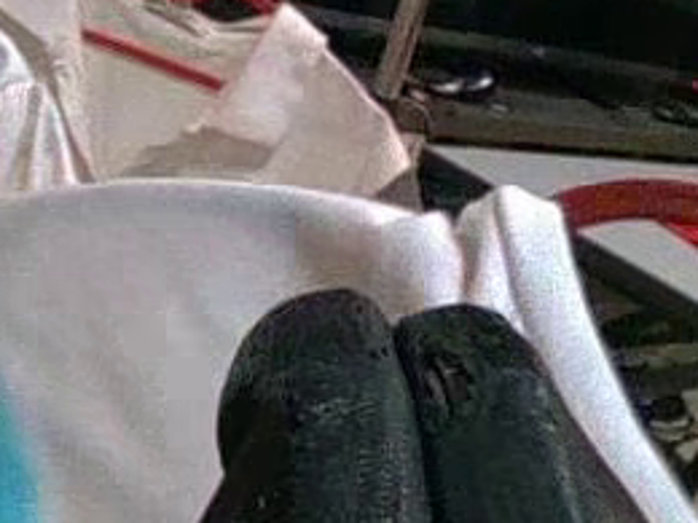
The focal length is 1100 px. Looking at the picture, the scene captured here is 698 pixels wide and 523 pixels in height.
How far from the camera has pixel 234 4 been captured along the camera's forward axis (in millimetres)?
661

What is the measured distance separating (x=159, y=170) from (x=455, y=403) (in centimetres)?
63.1

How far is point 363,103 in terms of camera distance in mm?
677

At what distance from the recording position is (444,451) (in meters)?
0.073

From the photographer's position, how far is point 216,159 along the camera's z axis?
0.687 metres

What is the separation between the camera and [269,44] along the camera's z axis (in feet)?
2.155

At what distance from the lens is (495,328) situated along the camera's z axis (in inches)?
3.57

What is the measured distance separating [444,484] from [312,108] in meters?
0.614

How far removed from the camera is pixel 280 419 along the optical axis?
73 mm

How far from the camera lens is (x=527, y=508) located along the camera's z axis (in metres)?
0.067

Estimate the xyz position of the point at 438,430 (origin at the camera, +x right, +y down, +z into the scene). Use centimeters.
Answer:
(0.6, 1.2, 7.5)

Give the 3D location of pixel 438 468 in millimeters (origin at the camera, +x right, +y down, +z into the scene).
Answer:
(6, 14, 72)

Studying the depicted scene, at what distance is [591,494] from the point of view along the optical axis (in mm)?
71

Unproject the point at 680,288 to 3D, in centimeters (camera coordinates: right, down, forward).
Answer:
(22.4, 1.9, 74.6)
